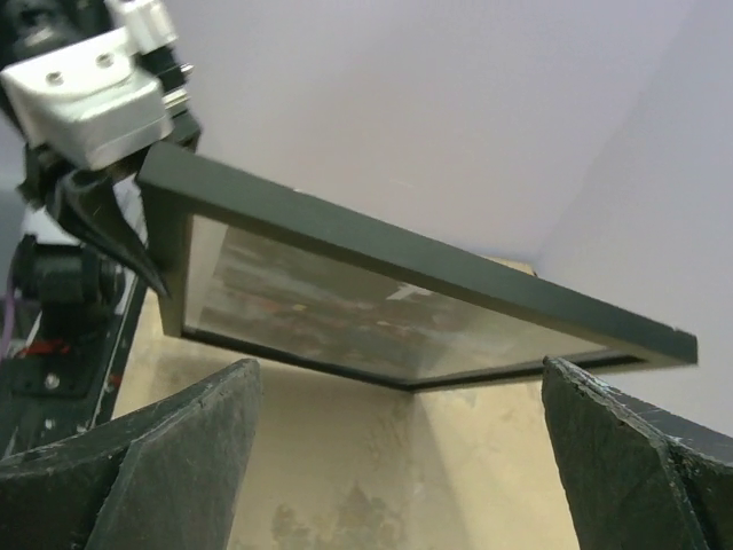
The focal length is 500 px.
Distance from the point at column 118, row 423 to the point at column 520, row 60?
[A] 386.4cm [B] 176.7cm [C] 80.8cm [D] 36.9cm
[C] 80.8cm
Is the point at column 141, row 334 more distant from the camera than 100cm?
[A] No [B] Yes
[A] No
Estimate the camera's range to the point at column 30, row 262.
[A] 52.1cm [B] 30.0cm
[A] 52.1cm
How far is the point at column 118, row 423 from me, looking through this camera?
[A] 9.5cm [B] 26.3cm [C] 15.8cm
[A] 9.5cm
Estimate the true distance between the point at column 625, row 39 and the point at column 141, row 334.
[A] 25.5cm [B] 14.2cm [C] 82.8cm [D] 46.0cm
[C] 82.8cm
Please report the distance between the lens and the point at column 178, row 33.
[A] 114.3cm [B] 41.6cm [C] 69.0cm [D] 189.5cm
[C] 69.0cm
